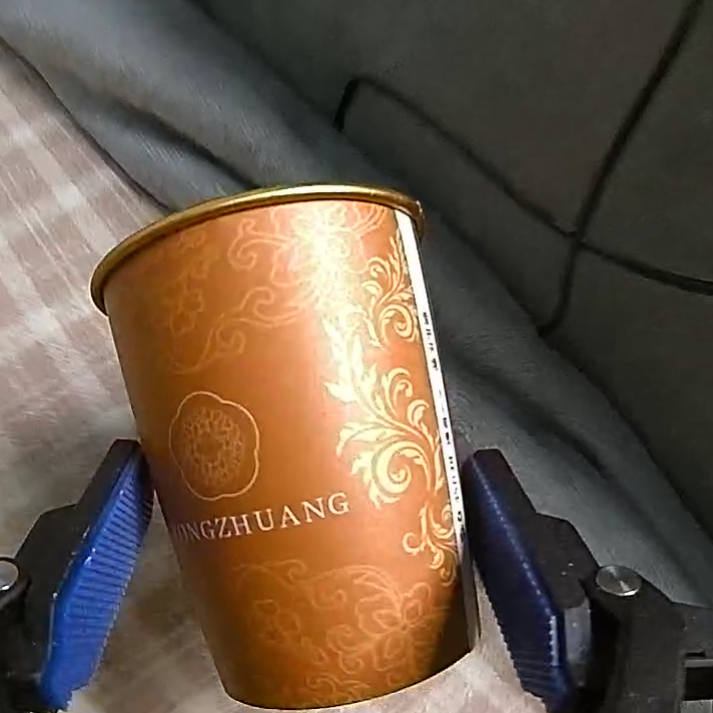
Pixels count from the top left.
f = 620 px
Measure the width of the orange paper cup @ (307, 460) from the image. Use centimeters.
5.0 cm

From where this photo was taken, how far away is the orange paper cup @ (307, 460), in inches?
3.4 in

